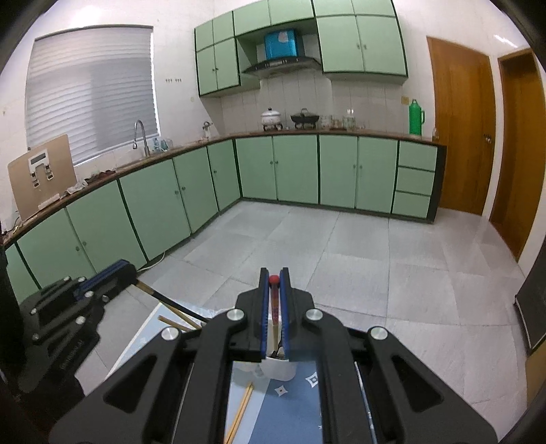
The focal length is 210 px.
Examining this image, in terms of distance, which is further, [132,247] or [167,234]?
[167,234]

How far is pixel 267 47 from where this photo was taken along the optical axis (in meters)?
1.683

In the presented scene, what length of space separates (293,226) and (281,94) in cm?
160.9

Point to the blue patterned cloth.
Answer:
(289, 410)

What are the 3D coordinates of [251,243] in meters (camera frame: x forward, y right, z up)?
(1.671, -0.177, -0.162)

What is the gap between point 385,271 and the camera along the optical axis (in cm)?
121.7

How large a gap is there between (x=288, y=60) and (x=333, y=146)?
3.179 ft

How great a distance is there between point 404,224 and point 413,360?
6.602 ft

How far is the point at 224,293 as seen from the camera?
1.201m

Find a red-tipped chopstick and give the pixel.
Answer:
(273, 307)

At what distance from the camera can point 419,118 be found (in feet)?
4.246

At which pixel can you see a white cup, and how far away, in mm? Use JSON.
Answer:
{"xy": [278, 369], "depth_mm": 275}

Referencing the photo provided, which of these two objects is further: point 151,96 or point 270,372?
point 151,96

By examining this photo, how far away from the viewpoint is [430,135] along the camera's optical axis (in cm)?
164.0

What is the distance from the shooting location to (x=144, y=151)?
1.690m

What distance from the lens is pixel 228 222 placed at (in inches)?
79.60

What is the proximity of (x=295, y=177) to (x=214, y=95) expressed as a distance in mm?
1559

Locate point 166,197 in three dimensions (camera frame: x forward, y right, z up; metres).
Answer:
(1.484, -0.843, 0.204)

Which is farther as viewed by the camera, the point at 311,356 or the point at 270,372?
the point at 270,372

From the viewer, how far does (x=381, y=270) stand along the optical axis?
123.2 centimetres
